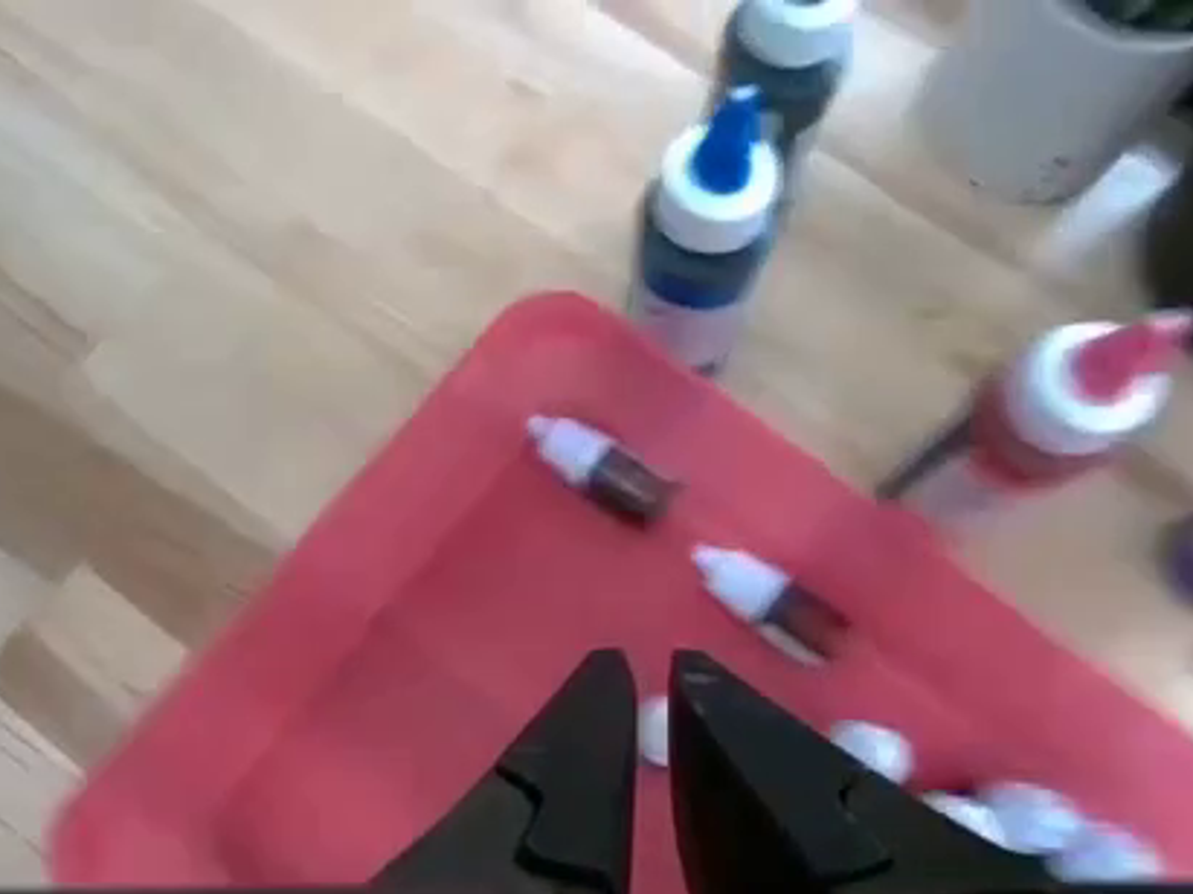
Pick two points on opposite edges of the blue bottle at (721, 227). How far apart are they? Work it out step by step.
True span ≈ 3.4 cm
Edges: (643, 201), (772, 245)
Span in the image = √((772 - 643)² + (245 - 201)²) = 136 px
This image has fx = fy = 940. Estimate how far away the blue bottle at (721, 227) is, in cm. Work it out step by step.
Distance from the camera = focal length × true span / span in the image = 940 × 3.4 / 136 = 23.5 cm
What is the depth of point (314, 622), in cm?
26.4
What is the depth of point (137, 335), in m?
0.31
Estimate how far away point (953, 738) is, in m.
0.28
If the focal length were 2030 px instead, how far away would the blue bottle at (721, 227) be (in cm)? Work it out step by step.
Distance from the camera = focal length × true span / span in the image = 2030 × 3.4 / 136 = 50.8 cm
